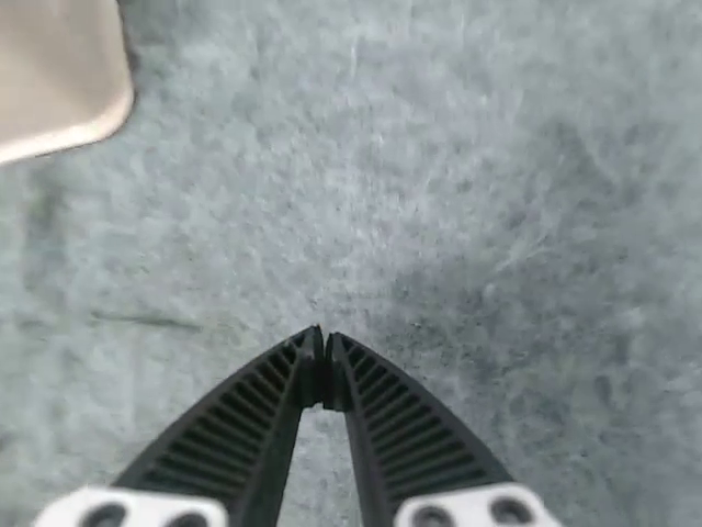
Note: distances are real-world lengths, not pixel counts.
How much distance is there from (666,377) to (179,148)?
0.193 metres

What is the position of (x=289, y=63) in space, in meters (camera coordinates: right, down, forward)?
(-0.029, -0.080, 0.198)

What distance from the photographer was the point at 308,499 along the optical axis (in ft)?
0.535

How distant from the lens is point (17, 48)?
151 millimetres

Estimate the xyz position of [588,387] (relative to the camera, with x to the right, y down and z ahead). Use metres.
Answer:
(0.076, 0.041, 0.167)

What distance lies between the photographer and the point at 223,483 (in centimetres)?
8.1

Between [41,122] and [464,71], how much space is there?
162 millimetres

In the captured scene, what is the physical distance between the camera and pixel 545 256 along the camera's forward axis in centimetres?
17.7

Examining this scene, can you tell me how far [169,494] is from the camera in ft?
0.248

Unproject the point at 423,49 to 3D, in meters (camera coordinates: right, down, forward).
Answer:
(0.025, -0.084, 0.196)

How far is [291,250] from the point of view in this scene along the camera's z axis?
183 mm

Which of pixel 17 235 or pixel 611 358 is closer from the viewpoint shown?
pixel 611 358

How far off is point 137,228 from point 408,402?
13.3 cm

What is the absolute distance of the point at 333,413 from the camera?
16.9cm

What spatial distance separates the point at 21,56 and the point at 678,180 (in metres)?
0.226

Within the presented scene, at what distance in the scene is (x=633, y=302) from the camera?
172 millimetres

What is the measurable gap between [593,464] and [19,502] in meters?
0.194

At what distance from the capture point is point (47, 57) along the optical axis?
0.537 ft

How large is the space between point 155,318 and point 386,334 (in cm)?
8.4

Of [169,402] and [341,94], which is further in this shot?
[341,94]
